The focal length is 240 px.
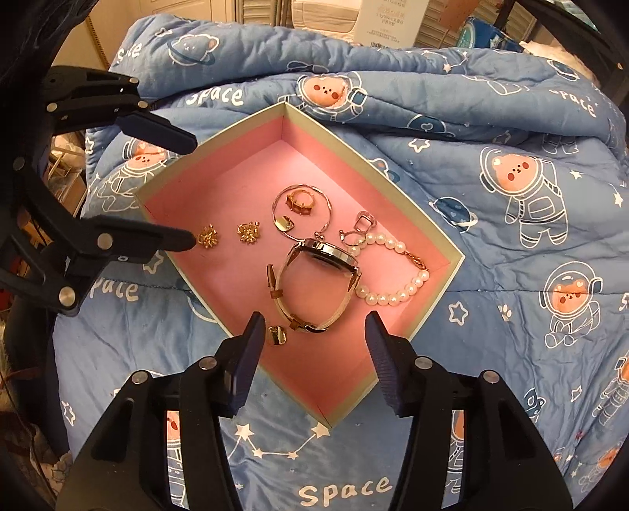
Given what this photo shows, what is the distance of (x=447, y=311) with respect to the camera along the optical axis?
185 mm

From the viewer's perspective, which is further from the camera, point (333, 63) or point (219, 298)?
point (333, 63)

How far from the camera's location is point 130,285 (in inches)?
6.15

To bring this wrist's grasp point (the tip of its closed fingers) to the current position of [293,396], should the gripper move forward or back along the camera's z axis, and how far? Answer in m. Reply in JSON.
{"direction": "back", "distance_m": 0.018}

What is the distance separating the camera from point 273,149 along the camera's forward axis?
221 mm

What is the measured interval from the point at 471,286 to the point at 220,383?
22.5cm

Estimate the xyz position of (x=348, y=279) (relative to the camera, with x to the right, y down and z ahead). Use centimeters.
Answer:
(2.6, 2.0, 18.6)

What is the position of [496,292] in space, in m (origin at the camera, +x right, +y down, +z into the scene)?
(0.191, 0.040, 0.198)

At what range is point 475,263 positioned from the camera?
0.207 m

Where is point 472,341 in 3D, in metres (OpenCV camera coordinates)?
(0.146, 0.081, 0.177)

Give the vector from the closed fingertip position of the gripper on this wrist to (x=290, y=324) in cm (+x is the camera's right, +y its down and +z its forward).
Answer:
(-1.6, 1.0, 2.6)

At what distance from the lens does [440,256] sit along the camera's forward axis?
175 millimetres

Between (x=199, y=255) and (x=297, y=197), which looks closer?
(x=199, y=255)

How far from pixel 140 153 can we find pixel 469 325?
1.222ft

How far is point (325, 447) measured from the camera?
0.441 ft

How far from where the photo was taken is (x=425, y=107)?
0.589ft

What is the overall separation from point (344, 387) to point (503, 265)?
0.662ft

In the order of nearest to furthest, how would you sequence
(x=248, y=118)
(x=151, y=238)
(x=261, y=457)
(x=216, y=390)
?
(x=216, y=390) → (x=151, y=238) → (x=261, y=457) → (x=248, y=118)

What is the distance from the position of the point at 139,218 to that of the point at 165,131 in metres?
0.096

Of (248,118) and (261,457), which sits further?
(248,118)

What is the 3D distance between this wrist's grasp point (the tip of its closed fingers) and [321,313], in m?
0.046

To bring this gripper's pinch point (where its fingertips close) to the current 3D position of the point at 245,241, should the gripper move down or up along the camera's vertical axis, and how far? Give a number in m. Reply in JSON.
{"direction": "up", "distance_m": 0.046}

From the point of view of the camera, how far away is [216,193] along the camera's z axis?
197mm

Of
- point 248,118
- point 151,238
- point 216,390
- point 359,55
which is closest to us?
point 216,390

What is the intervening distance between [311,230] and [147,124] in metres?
0.147

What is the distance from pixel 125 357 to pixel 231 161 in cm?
19.2

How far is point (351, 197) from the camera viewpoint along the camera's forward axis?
213mm
